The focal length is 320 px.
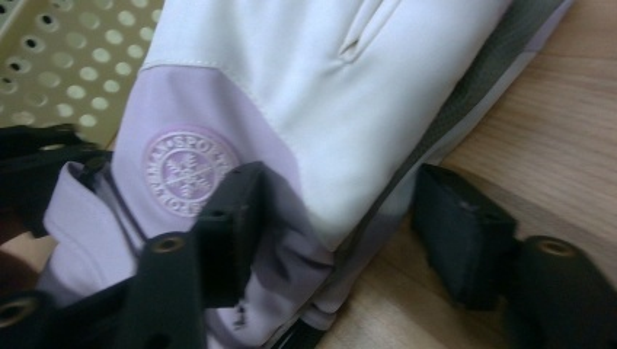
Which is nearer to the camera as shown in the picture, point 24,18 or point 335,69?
point 335,69

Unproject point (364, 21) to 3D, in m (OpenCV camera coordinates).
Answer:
(0.014, -0.038, 0.079)

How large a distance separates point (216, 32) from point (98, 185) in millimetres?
59

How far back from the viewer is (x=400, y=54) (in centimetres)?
7.7

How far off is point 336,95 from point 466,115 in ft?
0.124

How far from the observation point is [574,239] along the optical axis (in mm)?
86

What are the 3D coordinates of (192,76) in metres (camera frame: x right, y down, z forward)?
(-0.030, -0.025, 0.082)

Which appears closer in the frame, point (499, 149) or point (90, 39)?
point (499, 149)

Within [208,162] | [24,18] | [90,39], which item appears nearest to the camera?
[208,162]

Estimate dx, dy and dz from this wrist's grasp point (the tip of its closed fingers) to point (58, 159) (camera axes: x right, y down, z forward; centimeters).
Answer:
(-12.4, -1.3, 3.3)

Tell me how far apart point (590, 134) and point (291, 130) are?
87 millimetres

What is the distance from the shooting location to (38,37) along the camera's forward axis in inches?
7.22

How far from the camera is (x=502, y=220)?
0.064 m

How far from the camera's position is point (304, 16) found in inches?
3.20

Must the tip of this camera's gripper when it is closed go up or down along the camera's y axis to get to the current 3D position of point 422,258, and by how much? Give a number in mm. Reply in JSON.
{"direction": "down", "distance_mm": 21}

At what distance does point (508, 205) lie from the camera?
0.315ft

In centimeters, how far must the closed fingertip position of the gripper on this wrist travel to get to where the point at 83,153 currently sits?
12.3

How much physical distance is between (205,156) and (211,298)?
0.038 metres

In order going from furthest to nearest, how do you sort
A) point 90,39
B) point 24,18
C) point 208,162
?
point 90,39 → point 24,18 → point 208,162

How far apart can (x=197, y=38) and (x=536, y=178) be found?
0.344 ft

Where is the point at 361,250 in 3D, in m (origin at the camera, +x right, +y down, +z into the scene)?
(0.016, 0.023, 0.094)

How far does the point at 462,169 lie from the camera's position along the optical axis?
9.7cm

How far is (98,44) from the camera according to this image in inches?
8.02

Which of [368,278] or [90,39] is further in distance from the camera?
[90,39]

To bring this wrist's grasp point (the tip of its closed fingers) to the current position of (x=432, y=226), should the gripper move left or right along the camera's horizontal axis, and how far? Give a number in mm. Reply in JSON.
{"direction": "right", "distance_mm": 24}

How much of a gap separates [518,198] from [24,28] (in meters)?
0.255

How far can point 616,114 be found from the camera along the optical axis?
0.295 ft
